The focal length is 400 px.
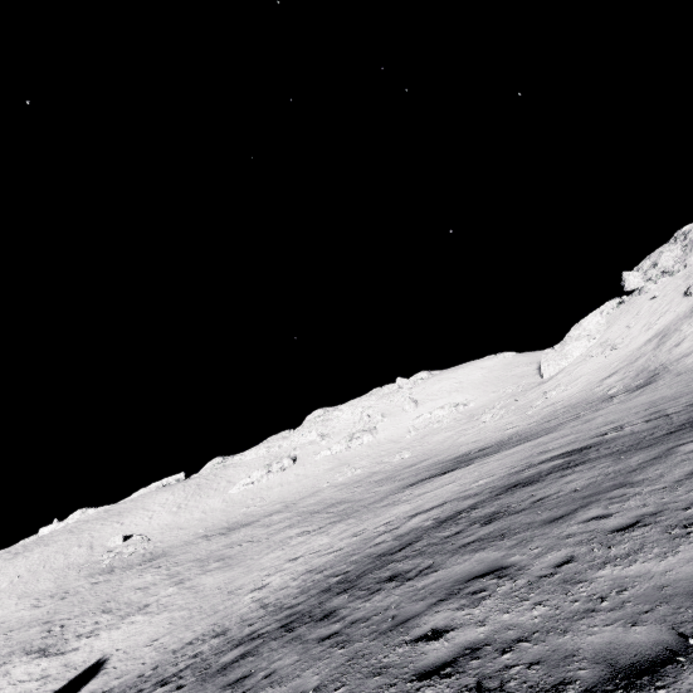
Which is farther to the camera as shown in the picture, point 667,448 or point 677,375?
point 677,375

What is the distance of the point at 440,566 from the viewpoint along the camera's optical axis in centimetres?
900

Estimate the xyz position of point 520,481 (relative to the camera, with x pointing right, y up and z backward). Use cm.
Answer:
(641, -508, -1501)

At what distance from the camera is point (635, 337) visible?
5053 cm

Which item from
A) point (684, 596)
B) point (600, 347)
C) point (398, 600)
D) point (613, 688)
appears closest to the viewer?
point (613, 688)

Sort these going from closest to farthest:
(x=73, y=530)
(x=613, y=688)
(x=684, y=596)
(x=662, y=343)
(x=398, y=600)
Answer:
(x=613, y=688)
(x=684, y=596)
(x=398, y=600)
(x=662, y=343)
(x=73, y=530)

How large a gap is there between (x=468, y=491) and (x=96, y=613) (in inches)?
1390

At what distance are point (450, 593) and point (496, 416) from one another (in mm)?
51679

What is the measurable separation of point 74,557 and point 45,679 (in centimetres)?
3711

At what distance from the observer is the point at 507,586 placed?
614 centimetres

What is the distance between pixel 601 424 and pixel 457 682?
2240 cm

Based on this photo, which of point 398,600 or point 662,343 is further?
point 662,343

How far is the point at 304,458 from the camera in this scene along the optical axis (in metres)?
72.7

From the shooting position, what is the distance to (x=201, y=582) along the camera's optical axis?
102 ft

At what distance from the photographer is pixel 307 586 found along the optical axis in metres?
15.8

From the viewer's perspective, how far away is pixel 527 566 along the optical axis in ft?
21.6

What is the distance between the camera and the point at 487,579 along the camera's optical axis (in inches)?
266

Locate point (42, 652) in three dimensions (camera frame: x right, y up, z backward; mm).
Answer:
(-23134, -23298, -28217)

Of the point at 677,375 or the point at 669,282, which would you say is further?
the point at 669,282

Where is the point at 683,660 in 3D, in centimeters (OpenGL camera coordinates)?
(268, -252, -320)

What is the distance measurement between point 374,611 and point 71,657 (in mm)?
31203

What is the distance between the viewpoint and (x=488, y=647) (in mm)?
4675

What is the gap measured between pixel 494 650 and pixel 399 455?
178 feet
